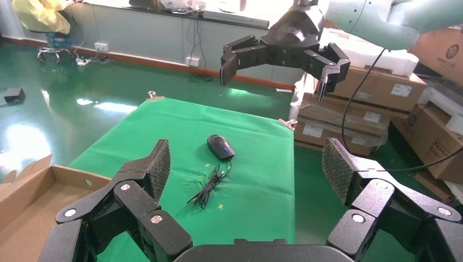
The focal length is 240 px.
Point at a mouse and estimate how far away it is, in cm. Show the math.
Pixel: (220, 147)
Edge pixels: (213, 154), (227, 140)
Size in the image = sqrt((227 - 213)^2 + (154 - 140)^2) = 20 px
Physical size: about 6.0 cm
Distance from the camera = focal length * physical size / size in the image = 240 * 6.0 / 20 = 72.0 cm
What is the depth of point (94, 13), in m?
2.996
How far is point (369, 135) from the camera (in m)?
1.829
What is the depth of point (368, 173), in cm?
11.4
